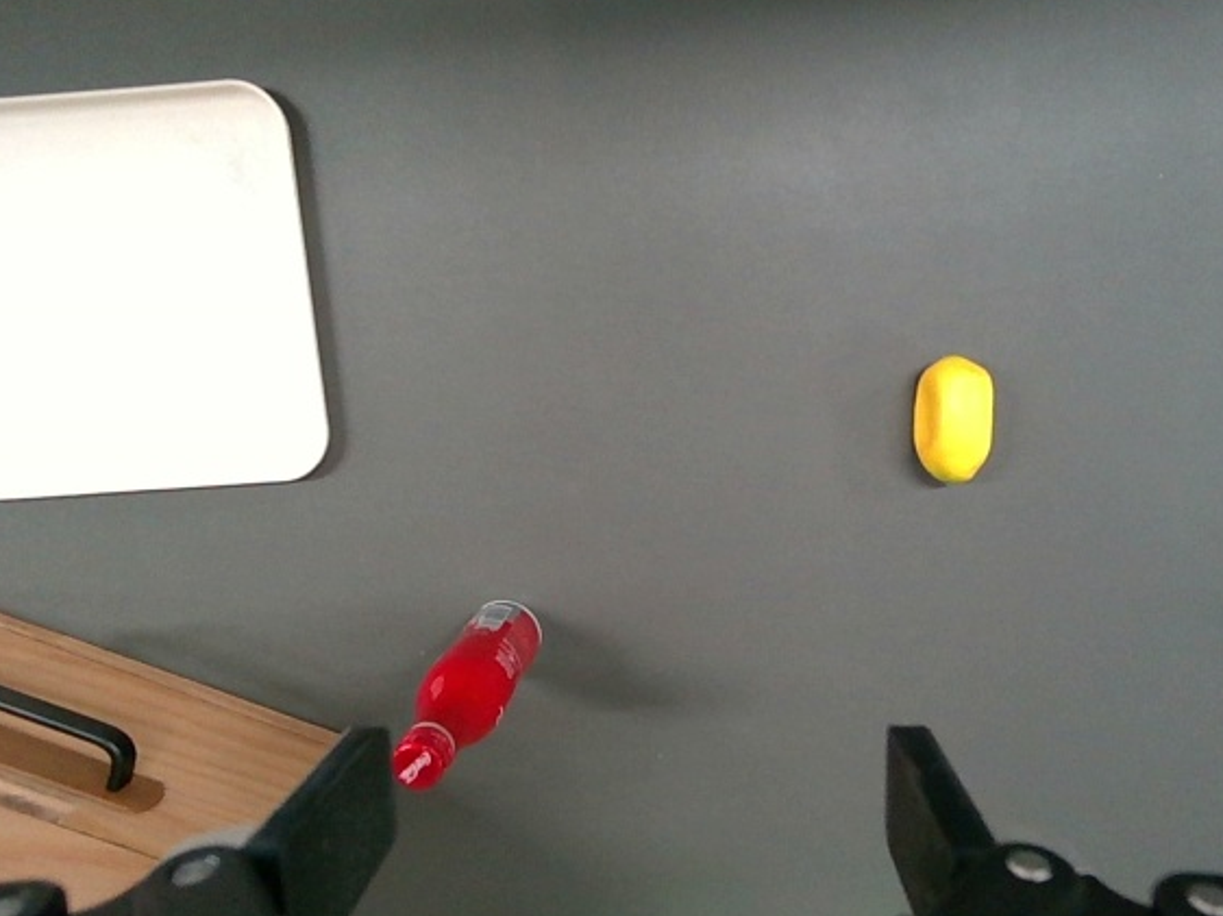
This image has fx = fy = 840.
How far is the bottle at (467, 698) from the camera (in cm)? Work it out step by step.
Actual size ≈ 5.1 cm
Opposite edges: (426, 675), (500, 717)
Size in the image = √((500 − 426)² + (717 − 675)²) = 85 px
Depth = focal length × actual size ÷ size in the image = 840 × 5.1 ÷ 85 = 50.4 cm
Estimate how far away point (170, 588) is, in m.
0.605
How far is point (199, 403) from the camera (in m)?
0.584
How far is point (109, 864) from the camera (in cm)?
46.6
